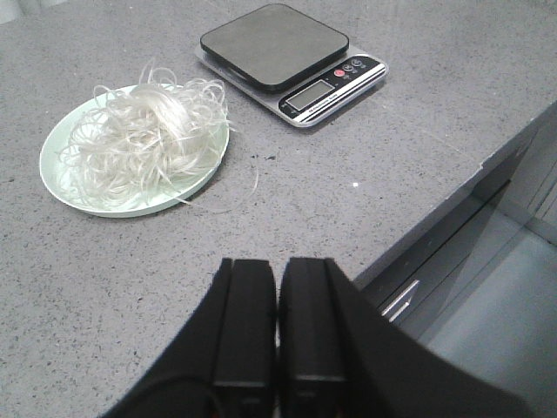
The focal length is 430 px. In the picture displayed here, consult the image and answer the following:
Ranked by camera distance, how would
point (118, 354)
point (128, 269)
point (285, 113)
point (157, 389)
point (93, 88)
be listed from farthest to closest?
1. point (93, 88)
2. point (285, 113)
3. point (128, 269)
4. point (118, 354)
5. point (157, 389)

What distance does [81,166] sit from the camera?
1.311ft

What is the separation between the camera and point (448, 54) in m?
0.54

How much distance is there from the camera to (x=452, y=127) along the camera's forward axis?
44.8 centimetres

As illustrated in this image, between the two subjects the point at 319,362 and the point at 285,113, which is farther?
the point at 285,113

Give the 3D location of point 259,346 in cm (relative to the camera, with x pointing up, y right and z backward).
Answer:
(-2.9, -0.4, -8.0)

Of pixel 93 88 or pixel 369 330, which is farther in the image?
pixel 93 88

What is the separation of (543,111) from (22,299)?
528 millimetres

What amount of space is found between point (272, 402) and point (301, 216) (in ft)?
1.00

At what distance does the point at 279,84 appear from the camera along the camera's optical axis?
1.489ft

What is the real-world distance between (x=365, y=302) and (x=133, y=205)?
0.33 metres

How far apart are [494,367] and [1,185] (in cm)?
102.0

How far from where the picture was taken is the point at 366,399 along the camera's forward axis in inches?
2.65

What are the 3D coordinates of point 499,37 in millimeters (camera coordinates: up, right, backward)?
(197, 284, -557)

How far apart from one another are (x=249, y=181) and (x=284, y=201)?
42 millimetres

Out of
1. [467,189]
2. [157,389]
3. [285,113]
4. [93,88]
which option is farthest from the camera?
[93,88]

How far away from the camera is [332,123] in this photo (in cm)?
46.0

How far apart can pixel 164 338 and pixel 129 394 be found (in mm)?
266

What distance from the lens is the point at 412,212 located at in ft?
1.24

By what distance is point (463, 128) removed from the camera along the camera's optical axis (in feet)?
1.46

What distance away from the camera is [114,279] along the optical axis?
13.68 inches

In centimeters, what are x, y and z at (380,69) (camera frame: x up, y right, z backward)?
(13.7, 11.5, -48.6)

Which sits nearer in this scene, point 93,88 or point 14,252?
point 14,252
